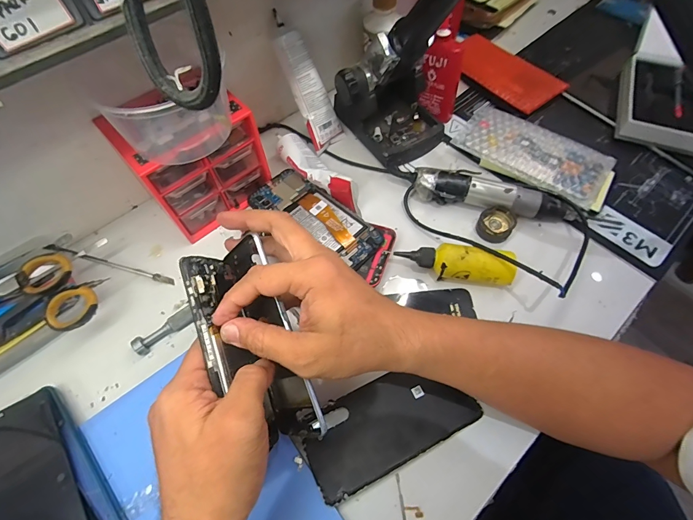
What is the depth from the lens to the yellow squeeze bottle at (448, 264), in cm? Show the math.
Edge pixels: (393, 254), (517, 269)
Actual span parallel to the image plane: about 13.1 cm
Span in the image = sqrt((517 - 393)^2 + (269 - 254)^2) = 125 px
Focal length: about 360 px
Distance = focal length * actual span / span in the image = 360 * 13.1 / 125 = 37.7 cm
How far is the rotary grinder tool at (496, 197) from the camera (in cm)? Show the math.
Edge pixels: (414, 184), (575, 211)
Actual span parallel to the image plane: about 19.4 cm
Span in the image = sqrt((575 - 414)^2 + (211 - 184)^2) = 163 px
Distance = focal length * actual span / span in the image = 360 * 19.4 / 163 = 42.8 cm
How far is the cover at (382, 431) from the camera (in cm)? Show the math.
Edge pixels: (319, 487), (474, 399)
Actual span parallel to the image plane: about 16.0 cm
Span in the image = sqrt((474 - 319)^2 + (487 - 399)^2) = 178 px
Distance = focal length * actual span / span in the image = 360 * 16.0 / 178 = 32.4 cm
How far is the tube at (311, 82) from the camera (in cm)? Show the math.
Edge pixels: (282, 26), (330, 142)
Actual span parallel to the image plane: about 15.9 cm
Span in the image = sqrt((330 - 282)^2 + (142 - 26)^2) = 126 px
Distance = focal length * actual span / span in the image = 360 * 15.9 / 126 = 45.4 cm
